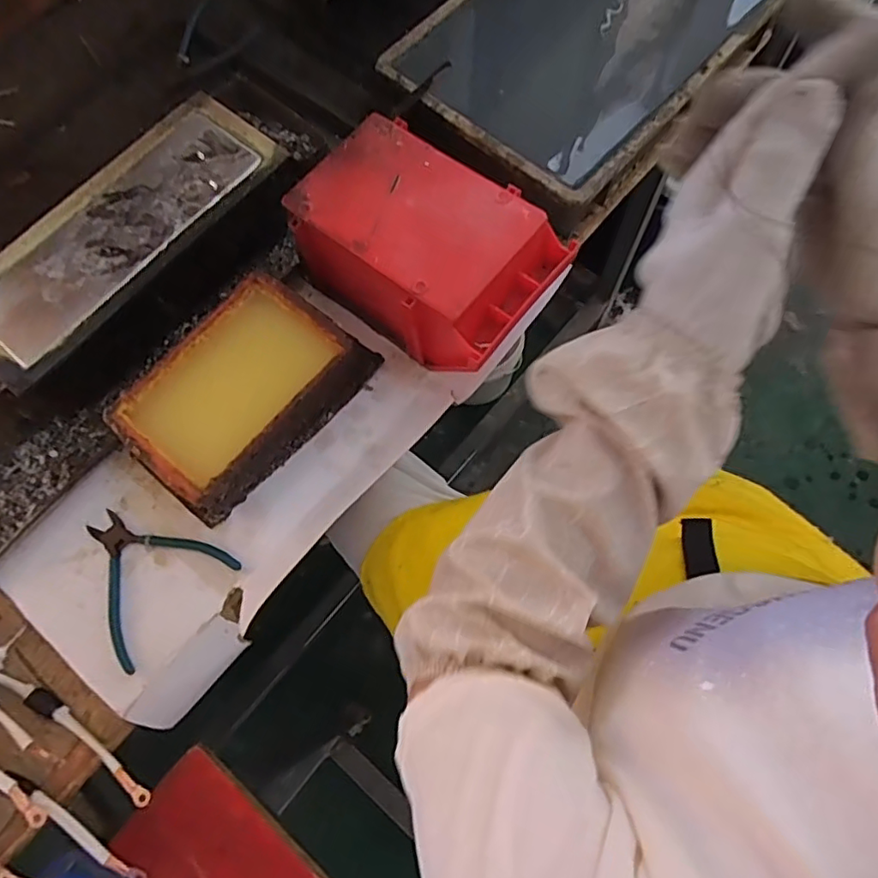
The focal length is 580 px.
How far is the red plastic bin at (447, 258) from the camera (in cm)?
55.5
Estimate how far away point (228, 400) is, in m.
0.519
